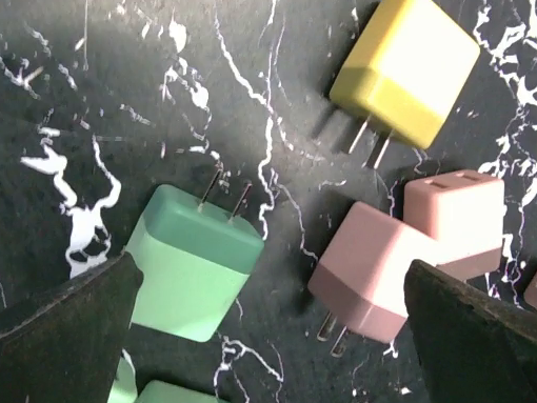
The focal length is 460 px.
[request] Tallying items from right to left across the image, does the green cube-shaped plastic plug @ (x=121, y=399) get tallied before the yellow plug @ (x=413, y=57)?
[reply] No.
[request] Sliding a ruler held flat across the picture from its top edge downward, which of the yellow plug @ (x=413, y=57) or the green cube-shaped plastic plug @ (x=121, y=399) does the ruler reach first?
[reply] The yellow plug.
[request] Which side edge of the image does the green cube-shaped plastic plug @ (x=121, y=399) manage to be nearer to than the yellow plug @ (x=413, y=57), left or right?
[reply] Left.
